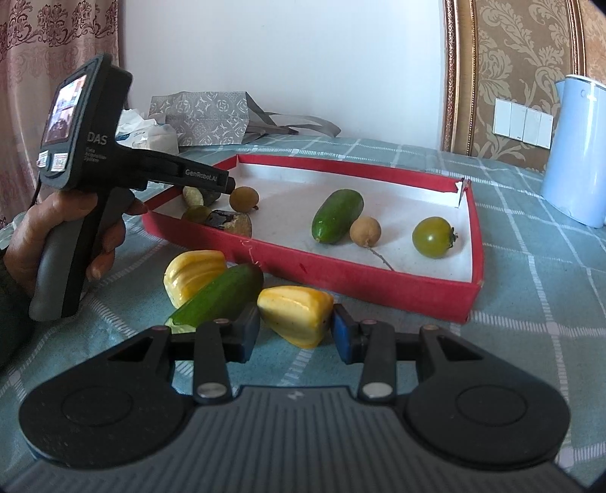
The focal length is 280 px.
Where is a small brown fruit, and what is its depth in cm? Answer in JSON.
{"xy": [364, 231], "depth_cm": 23.1}
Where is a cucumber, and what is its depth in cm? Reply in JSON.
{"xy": [333, 220], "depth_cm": 23.9}
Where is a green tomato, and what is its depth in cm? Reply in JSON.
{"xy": [434, 235], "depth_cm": 20.6}
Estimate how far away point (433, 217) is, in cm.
21.6
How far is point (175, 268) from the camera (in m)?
0.177
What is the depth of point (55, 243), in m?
0.142
